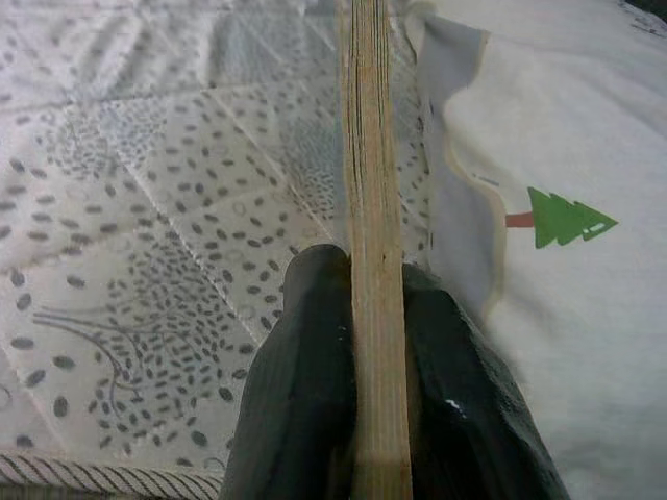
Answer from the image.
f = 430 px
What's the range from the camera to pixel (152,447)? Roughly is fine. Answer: 194 mm
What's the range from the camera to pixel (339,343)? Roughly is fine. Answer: 61 mm
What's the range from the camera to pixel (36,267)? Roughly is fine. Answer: 214 mm
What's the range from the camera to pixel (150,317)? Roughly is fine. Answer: 224 mm
